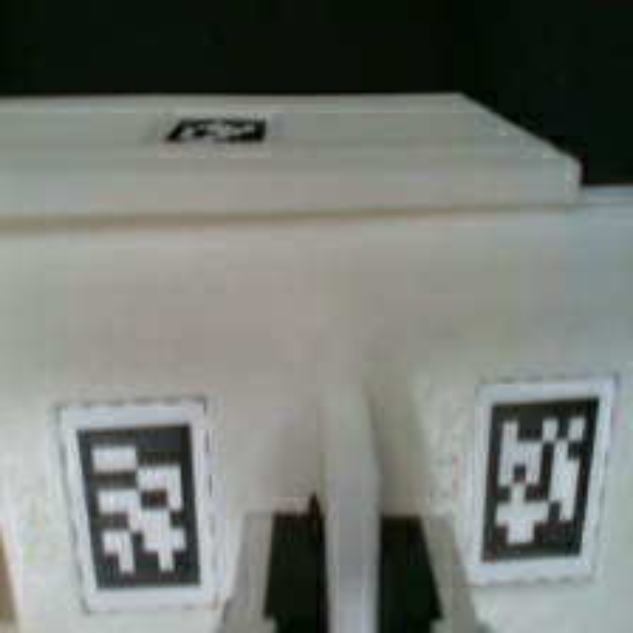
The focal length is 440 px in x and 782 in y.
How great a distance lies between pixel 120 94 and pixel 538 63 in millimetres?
118

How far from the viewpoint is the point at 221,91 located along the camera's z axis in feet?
0.408

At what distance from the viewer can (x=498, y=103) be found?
0.131 meters

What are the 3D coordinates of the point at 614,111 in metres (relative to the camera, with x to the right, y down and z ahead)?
(0.088, -0.034, 0.135)

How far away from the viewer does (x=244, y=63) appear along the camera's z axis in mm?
123

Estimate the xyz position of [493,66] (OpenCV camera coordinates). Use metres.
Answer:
(0.050, -0.040, 0.129)

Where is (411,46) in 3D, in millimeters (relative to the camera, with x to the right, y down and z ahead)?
(25, -42, 126)

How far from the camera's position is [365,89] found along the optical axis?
0.127m

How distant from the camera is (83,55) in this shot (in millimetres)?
120

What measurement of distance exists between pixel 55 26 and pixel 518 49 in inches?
5.01

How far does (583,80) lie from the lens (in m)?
0.132

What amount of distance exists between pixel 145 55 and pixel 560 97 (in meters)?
0.119

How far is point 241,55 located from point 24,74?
5.8 cm

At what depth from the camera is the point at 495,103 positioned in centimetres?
13.1

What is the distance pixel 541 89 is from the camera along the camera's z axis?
0.132m

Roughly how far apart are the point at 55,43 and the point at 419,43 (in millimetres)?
99

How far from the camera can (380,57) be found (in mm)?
126

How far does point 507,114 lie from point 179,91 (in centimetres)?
9.4
